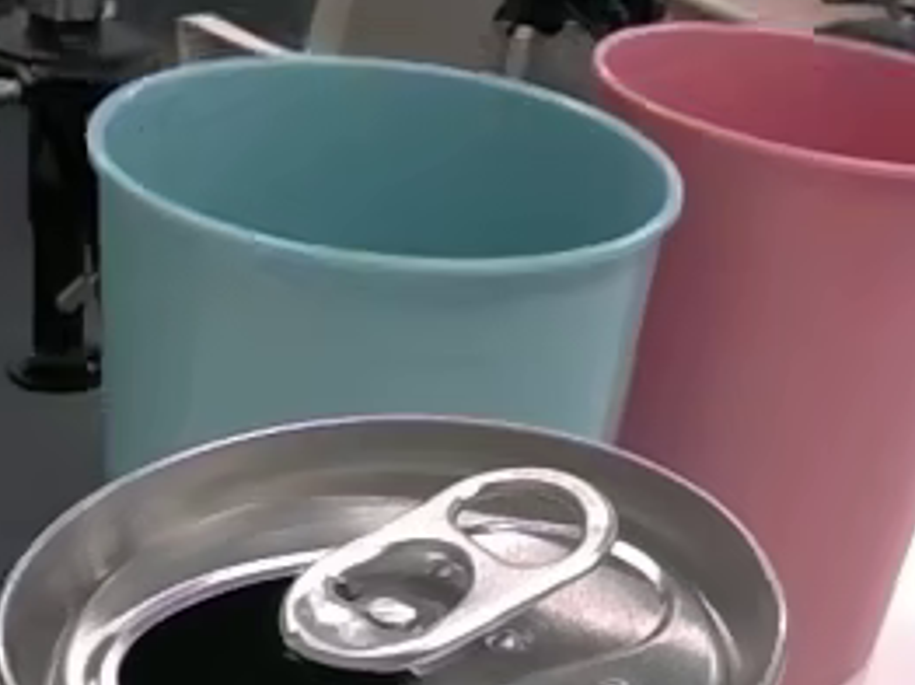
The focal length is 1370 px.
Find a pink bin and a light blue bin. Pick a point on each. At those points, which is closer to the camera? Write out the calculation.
Pink bin: at (825, 291), depth ≈ 43.7 cm
Light blue bin: at (239, 242), depth ≈ 31.6 cm
Comparison: 31.6 < 43.7
Answer: light blue bin
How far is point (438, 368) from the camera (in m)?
0.33
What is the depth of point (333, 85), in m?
0.45
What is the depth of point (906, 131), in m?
0.54
